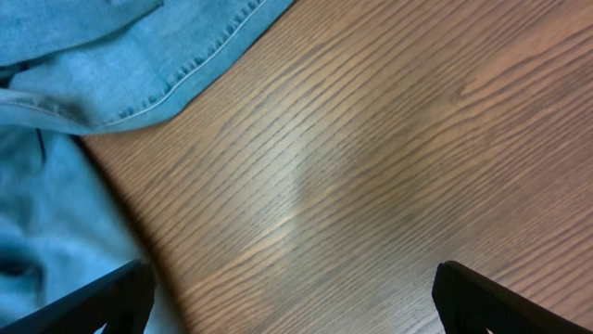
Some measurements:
1. whats the distance to the denim at (109, 61) from the gripper fingers
34.1 cm
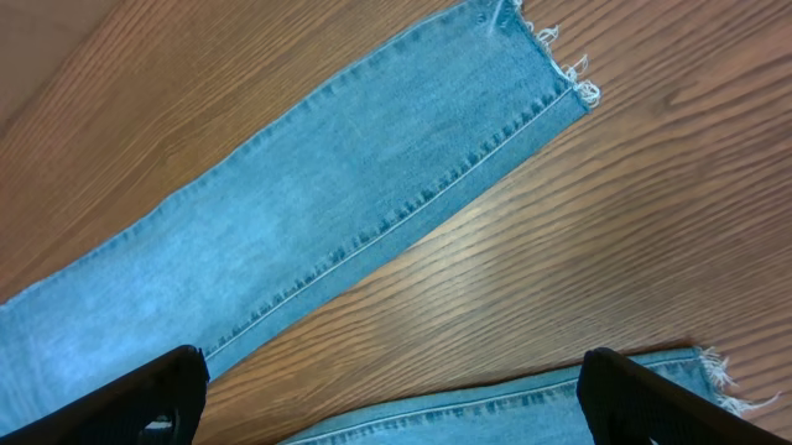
2. whats the distance to the denim at (408, 134) from the gripper fingers
26.2 cm
